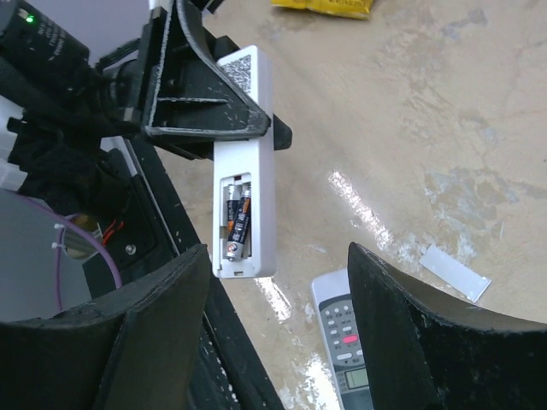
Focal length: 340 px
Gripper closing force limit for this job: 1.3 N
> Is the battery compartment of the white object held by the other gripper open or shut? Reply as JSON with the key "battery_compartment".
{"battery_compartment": "open"}
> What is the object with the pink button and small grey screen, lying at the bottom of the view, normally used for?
It is normally used to control an appliance from a distance.
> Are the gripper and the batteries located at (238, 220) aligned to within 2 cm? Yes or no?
no
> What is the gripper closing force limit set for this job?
1.3 N
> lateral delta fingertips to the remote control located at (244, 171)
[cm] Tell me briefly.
2.1 cm to the left, roughly.
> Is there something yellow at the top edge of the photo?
Yes, there is.
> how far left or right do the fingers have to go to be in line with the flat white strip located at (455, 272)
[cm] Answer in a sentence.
It comes to 17.2 cm to the right.
